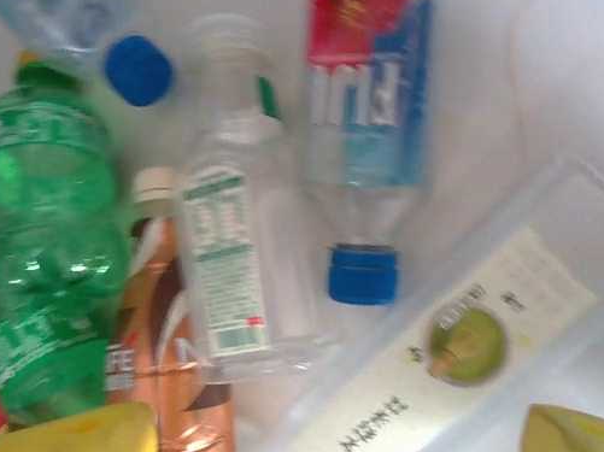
<question>Move the end effector until it points at the blue cap at (139, 70) — how far in each direction, sideways and vertical?</question>
<answer>Left by 10.1cm; up by 5.1cm.</answer>
<question>Depth to the blue cap at (139, 70), please.</question>
<answer>23.7cm.</answer>
<question>How close are the fingertips to the brown-and-orange bottle, distance-wise?</question>
<answer>14.1cm.</answer>
